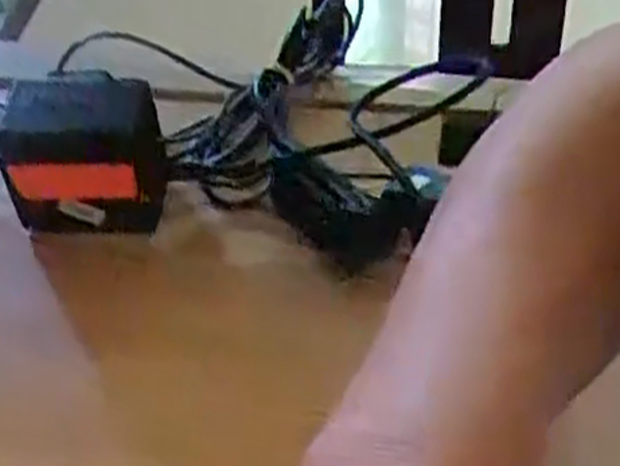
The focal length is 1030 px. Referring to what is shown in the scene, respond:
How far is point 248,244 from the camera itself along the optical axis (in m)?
0.538

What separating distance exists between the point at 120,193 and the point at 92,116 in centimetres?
4.3

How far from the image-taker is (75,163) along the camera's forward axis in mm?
528

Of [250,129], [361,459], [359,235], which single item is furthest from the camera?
[250,129]

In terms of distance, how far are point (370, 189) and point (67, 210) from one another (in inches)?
6.45

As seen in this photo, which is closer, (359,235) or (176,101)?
(359,235)

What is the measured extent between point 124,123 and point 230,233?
0.264 ft

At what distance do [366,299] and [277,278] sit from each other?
4.8 centimetres

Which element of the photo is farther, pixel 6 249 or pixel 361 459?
pixel 6 249

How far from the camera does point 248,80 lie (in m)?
0.628

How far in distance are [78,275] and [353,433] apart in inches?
12.93

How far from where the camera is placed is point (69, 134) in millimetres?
518

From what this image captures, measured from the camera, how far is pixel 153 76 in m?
0.642

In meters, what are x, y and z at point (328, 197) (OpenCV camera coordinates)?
(0.010, -0.018, 0.528)

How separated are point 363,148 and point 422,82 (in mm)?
134

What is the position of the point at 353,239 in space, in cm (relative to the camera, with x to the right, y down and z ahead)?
(2.2, 0.3, 52.7)

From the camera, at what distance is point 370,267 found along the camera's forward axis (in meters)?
0.523

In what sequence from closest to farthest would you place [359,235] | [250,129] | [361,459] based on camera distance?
[361,459] → [359,235] → [250,129]

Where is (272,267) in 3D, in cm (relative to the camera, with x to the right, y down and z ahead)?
(-1.9, 1.7, 52.7)

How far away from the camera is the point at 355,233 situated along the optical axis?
0.526 metres

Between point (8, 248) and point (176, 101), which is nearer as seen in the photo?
point (8, 248)

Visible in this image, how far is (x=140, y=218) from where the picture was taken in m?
0.551

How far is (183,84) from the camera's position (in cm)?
63.7
